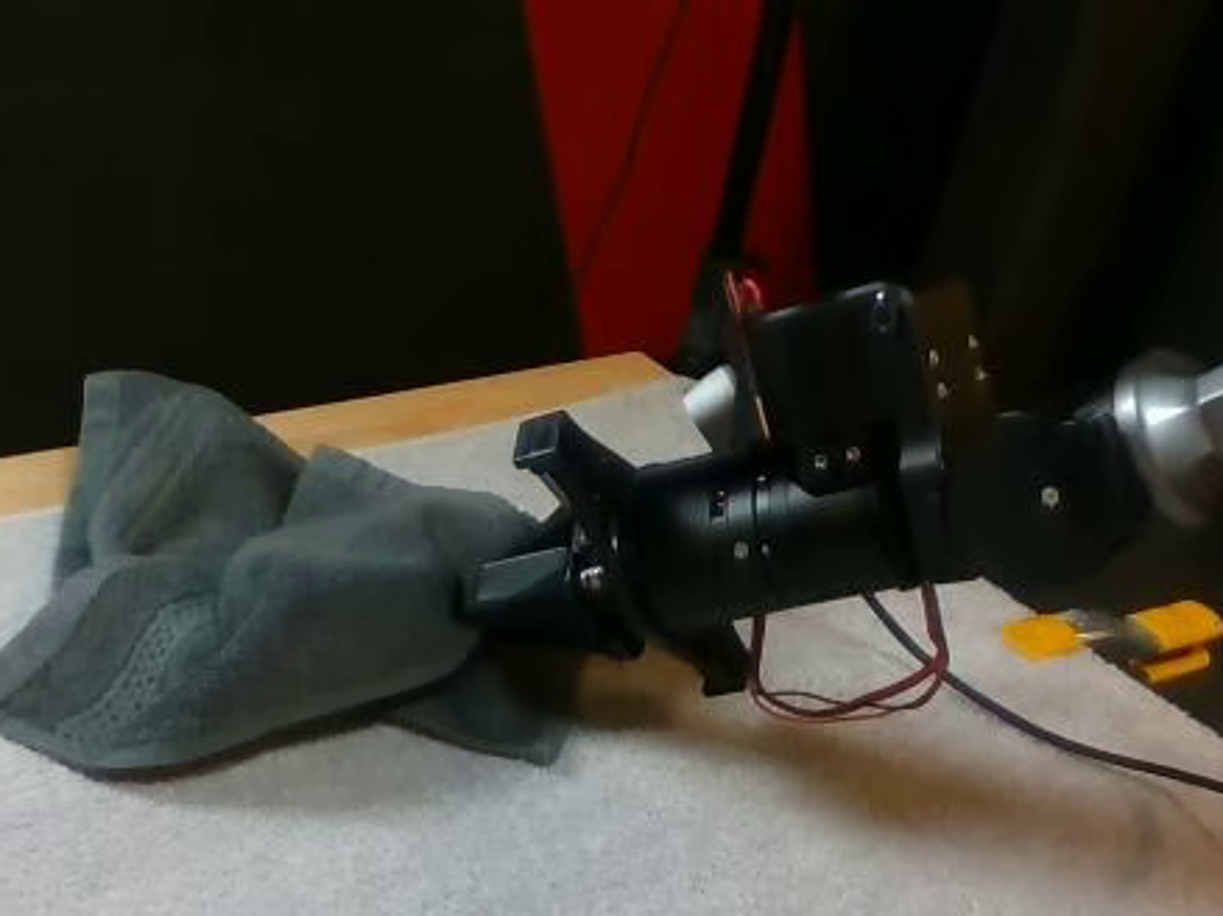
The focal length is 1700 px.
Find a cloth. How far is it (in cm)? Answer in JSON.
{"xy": [252, 593], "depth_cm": 65.7}
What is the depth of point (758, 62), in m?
1.268
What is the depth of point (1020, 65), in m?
1.316
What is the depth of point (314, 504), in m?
0.778
